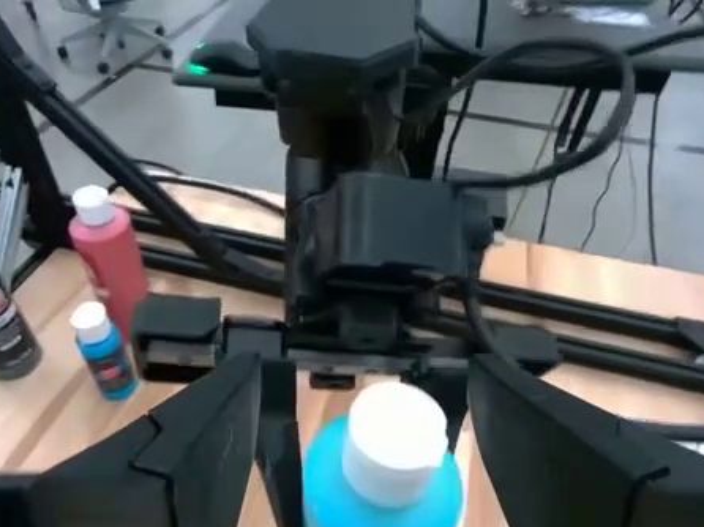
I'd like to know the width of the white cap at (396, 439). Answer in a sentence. A grasp on the white cap at (396, 439) requires a jaw opening of about 2.6 cm.
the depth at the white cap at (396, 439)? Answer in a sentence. In camera coordinates, the white cap at (396, 439) has a depth of 13.5 cm.
